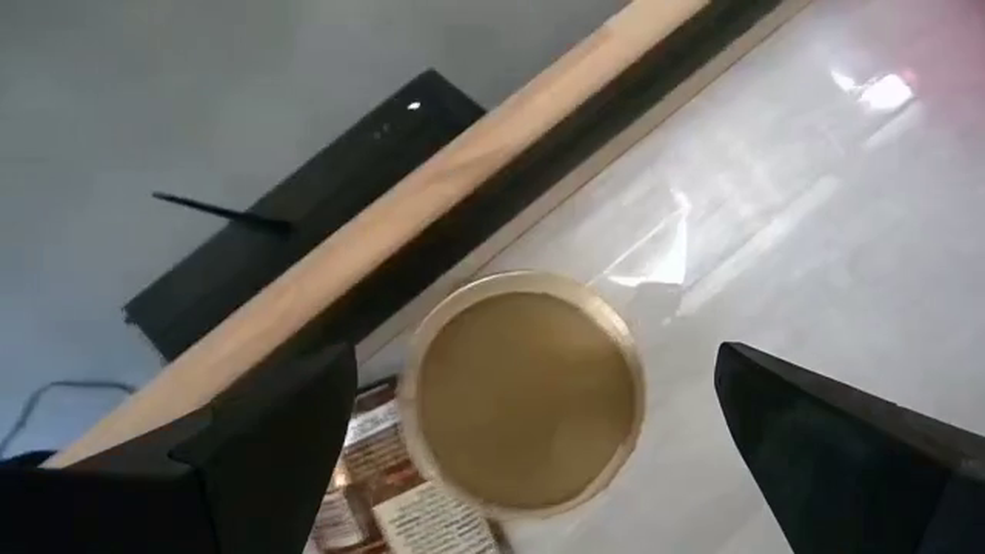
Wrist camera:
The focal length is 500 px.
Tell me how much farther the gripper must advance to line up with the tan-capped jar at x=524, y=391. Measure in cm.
Around 0.7 centimeters
